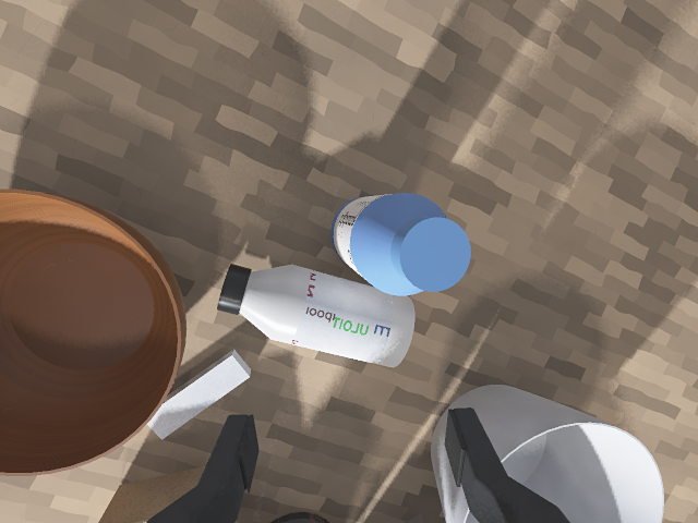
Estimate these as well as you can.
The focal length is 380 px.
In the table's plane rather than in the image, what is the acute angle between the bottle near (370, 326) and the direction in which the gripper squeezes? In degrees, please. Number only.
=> 19
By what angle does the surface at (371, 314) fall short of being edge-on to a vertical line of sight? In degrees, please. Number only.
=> 63
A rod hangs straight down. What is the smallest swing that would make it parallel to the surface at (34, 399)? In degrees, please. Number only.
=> 40
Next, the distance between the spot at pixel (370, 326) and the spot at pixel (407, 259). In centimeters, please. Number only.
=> 9.2
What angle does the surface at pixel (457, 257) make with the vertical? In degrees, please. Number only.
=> 90
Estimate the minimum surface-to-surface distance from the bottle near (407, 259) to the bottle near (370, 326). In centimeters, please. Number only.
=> 0.7
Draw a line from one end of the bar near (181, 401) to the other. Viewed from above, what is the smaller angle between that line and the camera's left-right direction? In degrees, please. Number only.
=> 34
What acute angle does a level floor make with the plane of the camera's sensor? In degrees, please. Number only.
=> 13
